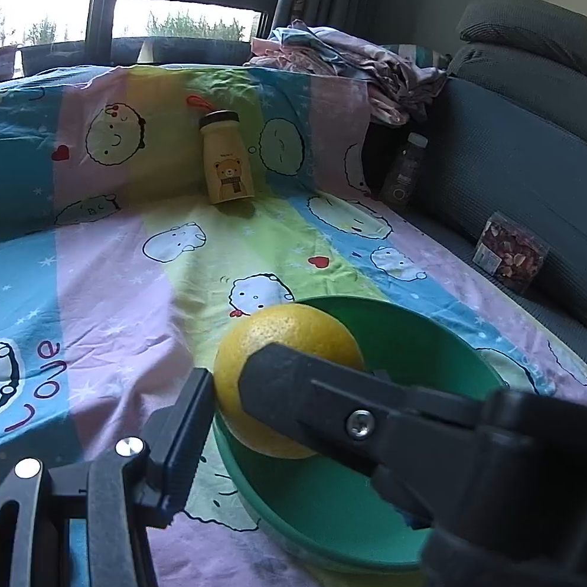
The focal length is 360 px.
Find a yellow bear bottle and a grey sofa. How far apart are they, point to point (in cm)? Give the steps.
Yellow bear bottle: pixel (226, 166), depth ≈ 48.8 cm
Grey sofa: pixel (529, 184), depth ≈ 57.4 cm
Difference in the image plane ≈ 55.0 cm
Depth difference = 57.4 − 48.8 = 8.6 cm
Distance = √(difference in the image plane² + depth difference²) = √(55.0² + 8.6²) = 55.7 cm
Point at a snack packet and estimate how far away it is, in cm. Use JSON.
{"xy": [509, 258], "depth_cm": 54.1}
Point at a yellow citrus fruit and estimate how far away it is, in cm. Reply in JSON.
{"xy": [292, 326], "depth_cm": 11.2}
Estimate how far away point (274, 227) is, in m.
0.496
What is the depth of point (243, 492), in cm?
14.1
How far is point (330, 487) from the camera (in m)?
0.223
